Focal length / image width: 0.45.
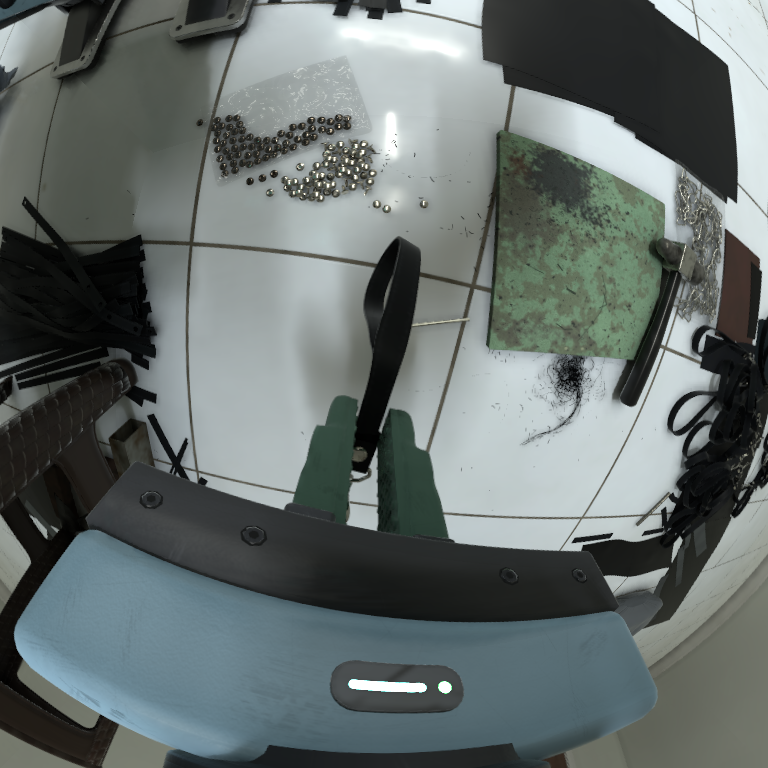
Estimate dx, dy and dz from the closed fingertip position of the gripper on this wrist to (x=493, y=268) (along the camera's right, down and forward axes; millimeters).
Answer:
(117, -133, 166)

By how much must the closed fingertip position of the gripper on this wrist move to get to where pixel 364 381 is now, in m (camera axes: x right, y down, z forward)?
(-0.014, -0.020, 0.217)

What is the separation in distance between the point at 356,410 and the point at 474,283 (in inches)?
9.63

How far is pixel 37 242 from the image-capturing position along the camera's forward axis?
0.896 feet

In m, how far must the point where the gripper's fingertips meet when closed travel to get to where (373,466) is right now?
0.275

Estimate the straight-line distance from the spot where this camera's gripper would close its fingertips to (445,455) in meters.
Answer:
0.279

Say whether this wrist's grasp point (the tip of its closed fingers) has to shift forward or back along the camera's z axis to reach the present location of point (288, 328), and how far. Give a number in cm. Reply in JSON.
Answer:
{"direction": "forward", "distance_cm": 19.1}

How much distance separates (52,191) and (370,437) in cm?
53.3

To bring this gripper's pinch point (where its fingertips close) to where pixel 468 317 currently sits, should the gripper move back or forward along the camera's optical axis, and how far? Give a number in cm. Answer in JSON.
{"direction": "forward", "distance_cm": 19.0}

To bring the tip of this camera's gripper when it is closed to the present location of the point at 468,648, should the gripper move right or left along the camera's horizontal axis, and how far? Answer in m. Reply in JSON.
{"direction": "right", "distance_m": 0.020}

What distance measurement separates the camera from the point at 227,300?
329 mm

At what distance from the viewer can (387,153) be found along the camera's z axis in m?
0.275

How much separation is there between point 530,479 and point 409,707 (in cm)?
45.5

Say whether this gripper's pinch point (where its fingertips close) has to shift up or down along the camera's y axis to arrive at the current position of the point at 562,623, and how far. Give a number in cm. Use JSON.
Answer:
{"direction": "down", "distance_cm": 2.9}

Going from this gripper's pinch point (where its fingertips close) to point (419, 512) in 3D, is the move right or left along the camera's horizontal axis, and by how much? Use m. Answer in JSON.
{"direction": "right", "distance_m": 0.017}

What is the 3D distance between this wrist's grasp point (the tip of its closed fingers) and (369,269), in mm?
213

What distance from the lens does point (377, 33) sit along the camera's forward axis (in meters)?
0.216

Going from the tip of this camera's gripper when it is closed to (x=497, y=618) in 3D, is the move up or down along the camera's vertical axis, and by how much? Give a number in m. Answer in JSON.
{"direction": "down", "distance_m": 0.025}

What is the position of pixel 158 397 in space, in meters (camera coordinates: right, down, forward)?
(-0.288, 0.017, 0.372)

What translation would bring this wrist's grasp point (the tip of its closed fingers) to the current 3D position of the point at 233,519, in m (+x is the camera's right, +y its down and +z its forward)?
(-0.020, 0.007, -0.097)
